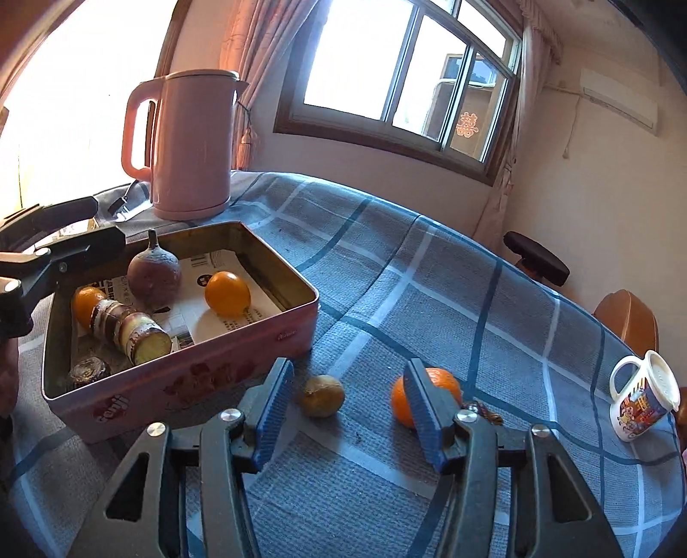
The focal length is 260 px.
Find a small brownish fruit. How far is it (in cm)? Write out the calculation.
Location: (322, 395)
Opposite edges: (297, 396), (345, 396)
Span in the image = 345 - 297 = 48 px
Actual span ~ 2.9 cm
Depth = focal length * actual span / span in the image = 260 * 2.9 / 48 = 15.7 cm
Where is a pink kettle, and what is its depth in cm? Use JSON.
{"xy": [193, 146], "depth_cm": 28.1}
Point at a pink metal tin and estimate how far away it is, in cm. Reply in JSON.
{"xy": [184, 382], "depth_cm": 12.3}
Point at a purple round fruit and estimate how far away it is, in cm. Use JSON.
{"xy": [153, 272], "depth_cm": 16.6}
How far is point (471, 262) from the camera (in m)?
0.313
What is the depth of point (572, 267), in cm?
162.6
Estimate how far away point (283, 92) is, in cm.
82.3
